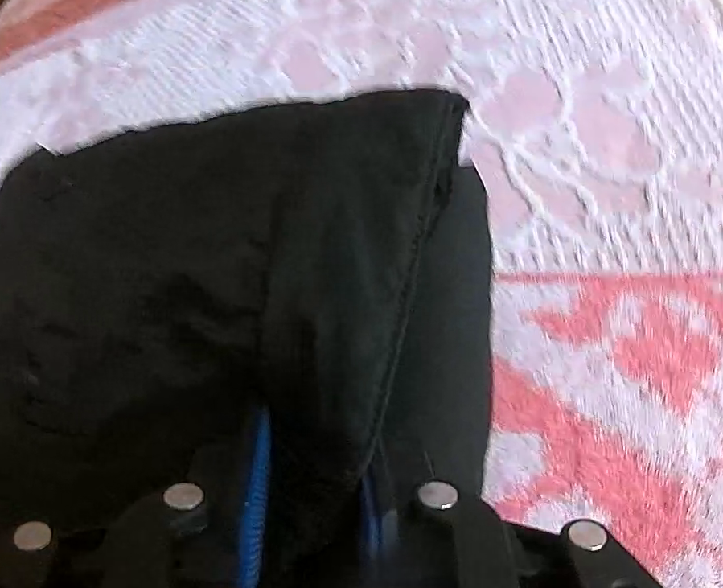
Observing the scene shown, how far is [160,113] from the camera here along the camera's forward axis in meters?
0.39

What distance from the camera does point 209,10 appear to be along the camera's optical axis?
1.445 ft

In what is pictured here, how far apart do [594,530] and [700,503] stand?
0.491ft

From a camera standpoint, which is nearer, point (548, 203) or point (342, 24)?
point (548, 203)

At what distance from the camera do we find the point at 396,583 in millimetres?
72

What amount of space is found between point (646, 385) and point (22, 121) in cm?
63.8

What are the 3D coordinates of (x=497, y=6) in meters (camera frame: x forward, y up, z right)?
(0.342, 0.229, 0.115)

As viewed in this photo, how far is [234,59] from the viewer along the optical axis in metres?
0.39

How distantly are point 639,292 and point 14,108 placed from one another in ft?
2.20

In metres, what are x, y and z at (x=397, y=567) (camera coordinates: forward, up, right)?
(0.074, -0.045, 0.007)

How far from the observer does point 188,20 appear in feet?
1.46

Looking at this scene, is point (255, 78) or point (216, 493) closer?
point (216, 493)

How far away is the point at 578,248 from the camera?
236 mm

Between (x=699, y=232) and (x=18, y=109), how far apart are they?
0.68m

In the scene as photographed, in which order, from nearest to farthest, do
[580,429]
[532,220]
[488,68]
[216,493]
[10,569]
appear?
[10,569] < [216,493] < [580,429] < [532,220] < [488,68]

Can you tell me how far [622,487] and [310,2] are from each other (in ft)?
1.44

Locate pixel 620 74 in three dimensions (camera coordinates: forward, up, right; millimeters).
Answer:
(285, 148, 182)

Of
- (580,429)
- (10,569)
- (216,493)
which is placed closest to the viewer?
(10,569)

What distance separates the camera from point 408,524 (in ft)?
0.26

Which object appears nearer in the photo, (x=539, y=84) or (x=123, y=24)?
(x=539, y=84)

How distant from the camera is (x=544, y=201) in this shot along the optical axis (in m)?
0.25

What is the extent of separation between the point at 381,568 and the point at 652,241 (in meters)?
0.22

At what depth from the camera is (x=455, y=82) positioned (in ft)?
1.03
